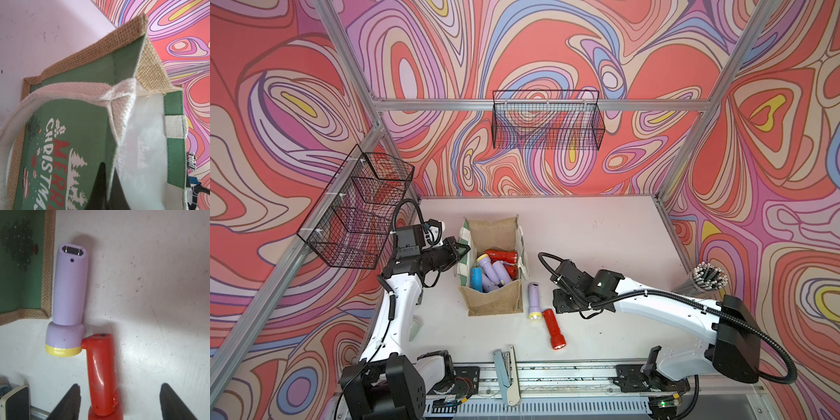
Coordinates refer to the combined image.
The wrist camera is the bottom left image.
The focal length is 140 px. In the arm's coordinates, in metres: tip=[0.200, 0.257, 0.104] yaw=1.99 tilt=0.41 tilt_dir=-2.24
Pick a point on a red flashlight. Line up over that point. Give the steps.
Red flashlight: pixel (102, 375)
Spot straight below the gripper: (135, 345)
Offset right in the image ≈ -0.035 m
Offset up in the image ≈ -0.024 m
Image right, in the arm's axes = (cos(yaw), sin(yaw)) = (cos(1.99), sin(1.99)) = (-0.407, 0.913)
Image up, in the arm's axes = (-sin(yaw), cos(yaw)) = (-0.913, -0.407)
Move = offset right × image right + offset up × image up = -0.035 × (-0.407, 0.913) + (-0.024) × (-0.913, -0.407) = (0.036, -0.022) m
Goal = tip + move = (0.200, 0.257) + (0.036, -0.022) = (0.236, 0.235) m
Distance to move = √(0.036² + (-0.022)²) = 0.042 m
Lined up already (within 0.02 m)? 0.042 ≥ 0.02, so no
